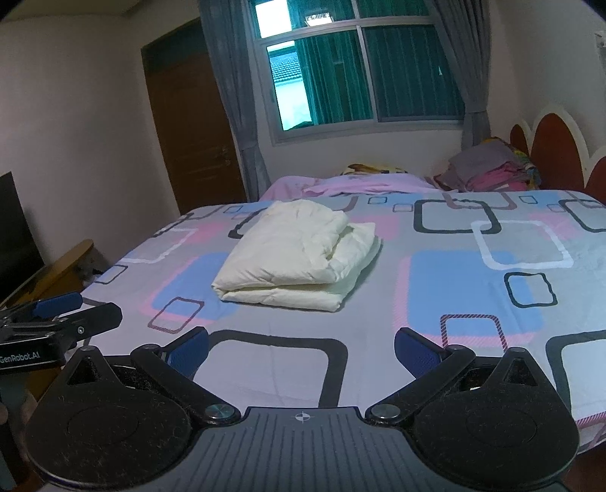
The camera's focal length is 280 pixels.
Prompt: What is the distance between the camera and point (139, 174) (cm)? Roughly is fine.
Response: Point (139, 174) sits about 236 cm away.

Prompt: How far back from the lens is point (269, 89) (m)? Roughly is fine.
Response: The camera is 2.08 m from point (269, 89).

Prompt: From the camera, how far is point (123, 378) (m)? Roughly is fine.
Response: About 0.07 m from the camera.

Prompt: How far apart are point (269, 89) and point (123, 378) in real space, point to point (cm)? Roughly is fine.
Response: I'd say 253 cm.

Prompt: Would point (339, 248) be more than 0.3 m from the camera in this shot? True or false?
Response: True.

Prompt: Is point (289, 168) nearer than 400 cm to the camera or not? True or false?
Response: True.

